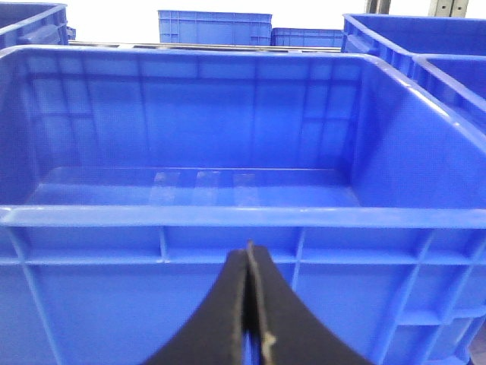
L/R of the box at x=190, y=216 w.r.t. gripper: left
remaining stroke from the jaw tips to the box at x=190, y=216: 5.9 cm
